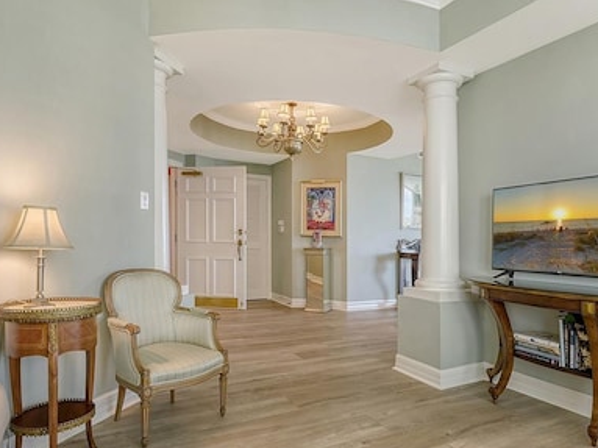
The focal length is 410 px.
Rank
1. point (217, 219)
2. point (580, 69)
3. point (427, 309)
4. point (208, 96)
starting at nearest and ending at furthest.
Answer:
point (580, 69) < point (427, 309) < point (208, 96) < point (217, 219)

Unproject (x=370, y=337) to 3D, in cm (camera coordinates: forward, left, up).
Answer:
(440, -79, -124)

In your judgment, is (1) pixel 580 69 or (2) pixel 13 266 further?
(1) pixel 580 69

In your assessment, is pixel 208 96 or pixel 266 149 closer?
pixel 208 96

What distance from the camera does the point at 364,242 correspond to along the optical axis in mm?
6262

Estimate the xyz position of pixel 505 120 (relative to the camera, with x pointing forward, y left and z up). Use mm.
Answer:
(2972, -1538, 763)

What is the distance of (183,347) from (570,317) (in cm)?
229

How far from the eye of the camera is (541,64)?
2.73 m

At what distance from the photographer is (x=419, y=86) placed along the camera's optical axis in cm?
338

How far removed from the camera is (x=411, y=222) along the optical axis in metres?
6.57

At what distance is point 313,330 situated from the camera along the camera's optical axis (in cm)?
482

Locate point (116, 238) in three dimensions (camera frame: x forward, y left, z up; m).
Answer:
(2.70, 1.14, -0.09)

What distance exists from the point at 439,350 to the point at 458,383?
0.29 meters

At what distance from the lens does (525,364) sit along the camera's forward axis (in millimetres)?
2798

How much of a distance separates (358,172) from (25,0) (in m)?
4.66

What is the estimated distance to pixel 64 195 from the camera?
2.36 meters

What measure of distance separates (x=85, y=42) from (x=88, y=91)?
0.27m

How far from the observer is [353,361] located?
11.7 feet

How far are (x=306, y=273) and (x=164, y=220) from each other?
3.27 meters

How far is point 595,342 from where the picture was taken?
2.04 meters

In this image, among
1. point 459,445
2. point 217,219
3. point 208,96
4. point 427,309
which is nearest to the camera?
point 459,445

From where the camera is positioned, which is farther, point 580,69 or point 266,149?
point 266,149

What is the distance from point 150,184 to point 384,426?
222 cm
